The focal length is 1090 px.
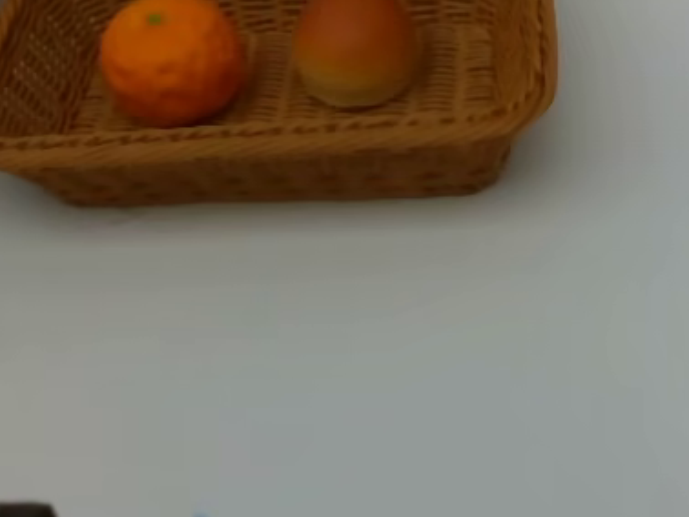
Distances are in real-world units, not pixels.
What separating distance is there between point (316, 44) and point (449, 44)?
83mm

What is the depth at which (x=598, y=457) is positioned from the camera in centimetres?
40.0

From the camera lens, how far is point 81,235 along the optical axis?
20.58 inches

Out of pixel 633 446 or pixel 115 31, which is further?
pixel 115 31

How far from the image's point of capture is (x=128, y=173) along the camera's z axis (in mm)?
504

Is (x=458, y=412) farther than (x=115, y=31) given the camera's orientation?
No

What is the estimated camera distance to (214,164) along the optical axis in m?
0.487

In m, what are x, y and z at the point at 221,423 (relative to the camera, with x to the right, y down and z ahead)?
(-0.048, 0.065, 0.435)

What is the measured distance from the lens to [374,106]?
554 millimetres

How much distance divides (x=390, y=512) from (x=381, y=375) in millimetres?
63

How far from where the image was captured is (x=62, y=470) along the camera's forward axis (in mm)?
430

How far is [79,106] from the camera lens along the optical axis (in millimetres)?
587

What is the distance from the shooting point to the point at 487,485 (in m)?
0.399

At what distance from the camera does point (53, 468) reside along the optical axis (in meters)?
0.431

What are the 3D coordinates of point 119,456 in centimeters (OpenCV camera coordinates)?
(-8.7, 7.7, 43.1)

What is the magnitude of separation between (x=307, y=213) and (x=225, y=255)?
0.143 feet

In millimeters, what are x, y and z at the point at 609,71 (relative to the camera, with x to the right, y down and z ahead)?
(135, -95, 558)

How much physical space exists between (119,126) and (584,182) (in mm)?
240

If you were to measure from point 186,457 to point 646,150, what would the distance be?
0.255 meters

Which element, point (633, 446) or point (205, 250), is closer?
point (633, 446)

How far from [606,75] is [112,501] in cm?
31.9
